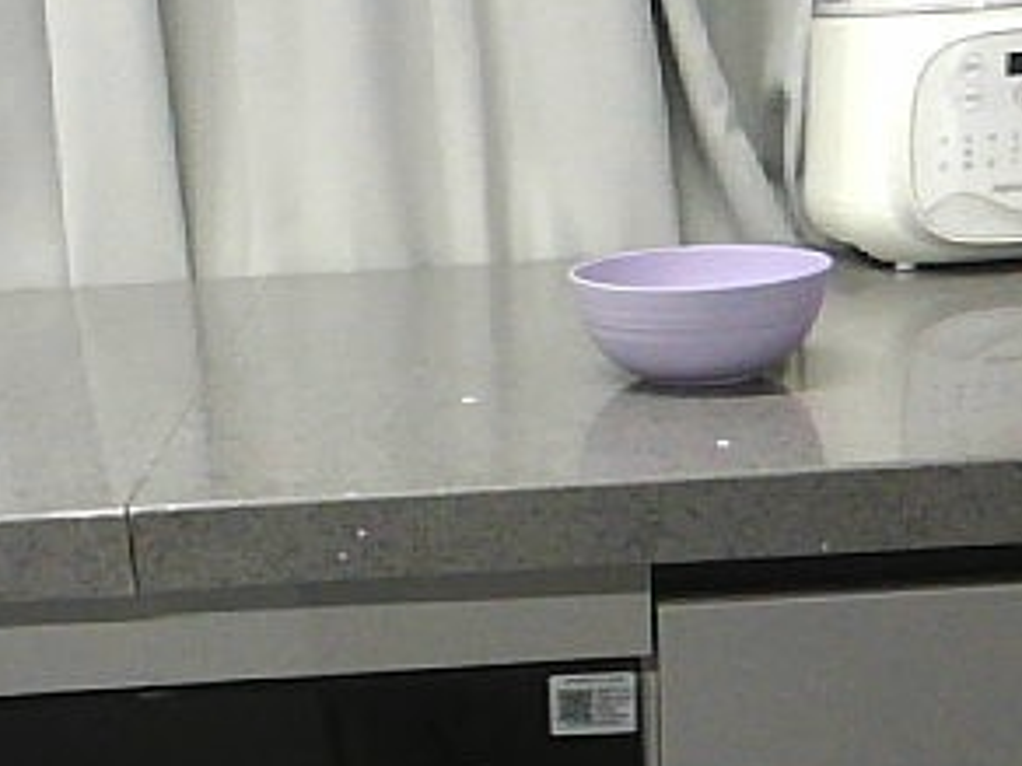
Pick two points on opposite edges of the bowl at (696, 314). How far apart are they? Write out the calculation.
True span ≈ 11.4 cm
Endpoints: (582, 314), (813, 314)
Span in pixels = 813 - 582 = 231 px
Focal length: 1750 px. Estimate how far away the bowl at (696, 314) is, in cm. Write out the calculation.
Depth = focal length × true span / span in pixels = 1750 × 11.4 / 231 = 86.4 cm
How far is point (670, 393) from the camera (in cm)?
89.2
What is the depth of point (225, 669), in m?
0.793
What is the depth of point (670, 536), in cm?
75.7
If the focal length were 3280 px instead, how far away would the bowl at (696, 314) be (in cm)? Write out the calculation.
Depth = focal length × true span / span in pixels = 3280 × 11.4 / 231 = 161.9 cm
